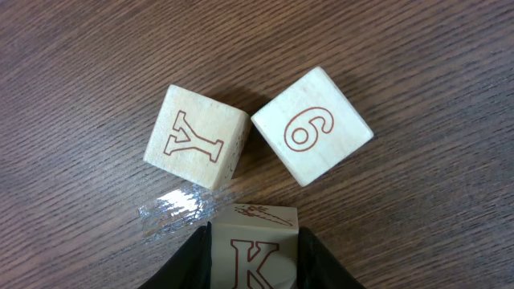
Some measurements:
(1) Estimate the gripper-frame move that brings the fingertips to the numbered cube at (202, 127). Report lengths in centimeters. Digits only. Use signs: + is right and down and forward.
Solution: [-1.8, -3.8, 1.4]
